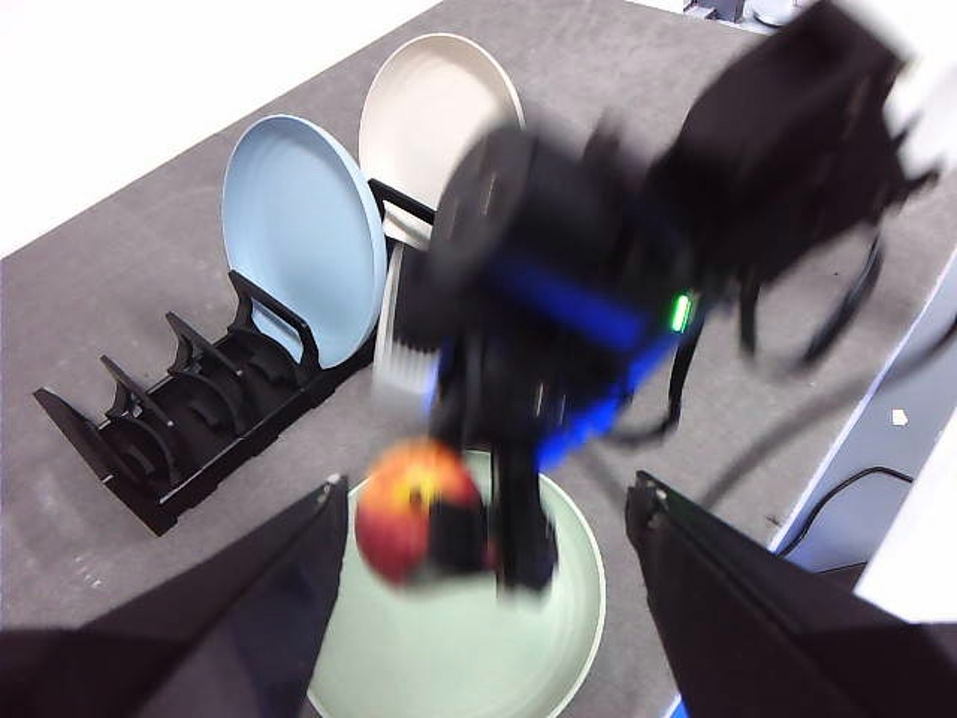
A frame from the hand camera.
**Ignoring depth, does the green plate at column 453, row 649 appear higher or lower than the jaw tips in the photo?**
Lower

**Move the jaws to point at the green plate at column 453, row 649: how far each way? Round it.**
Left: 2 centimetres; down: 25 centimetres

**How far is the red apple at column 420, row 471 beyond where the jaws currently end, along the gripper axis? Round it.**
About 11 centimetres

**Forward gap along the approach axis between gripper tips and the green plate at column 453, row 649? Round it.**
About 22 centimetres

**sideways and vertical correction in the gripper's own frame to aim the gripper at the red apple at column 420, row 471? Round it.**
Left: 3 centimetres; down: 6 centimetres

